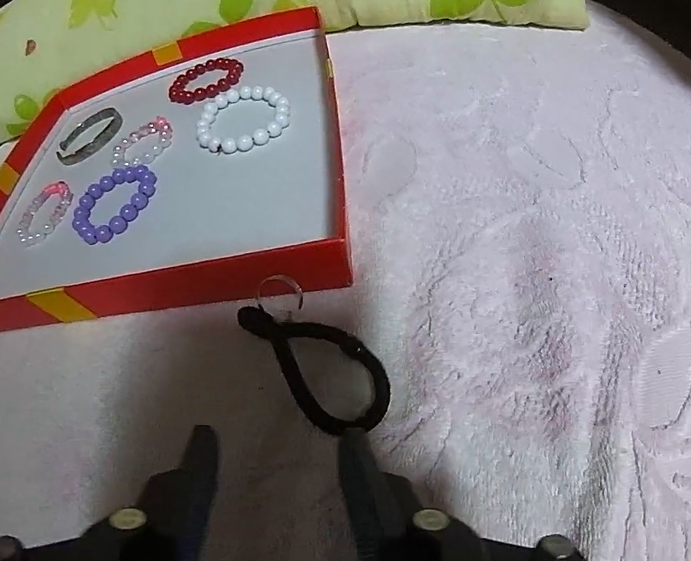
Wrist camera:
Work out whether pixel [463, 465] or pixel [362, 500] is the more distant one. pixel [463, 465]
Distance of pixel [441, 459] from the lens? (in millimetres) No need to be exact. Just the number. 137
Need to know if pixel [135, 518] is further from the camera than pixel [493, 106]. nope
For pixel [94, 105] and pixel [365, 478], which is farther from the camera? pixel [94, 105]
Can you estimate how far pixel [493, 106] is from pixel [362, 500]? (in millimetres) No need to be exact. Just the number. 249
In three-dimensional space, how far apart are pixel [441, 459] and pixel [463, 465]? (in millimetres) No need to be exact. Just the number. 8
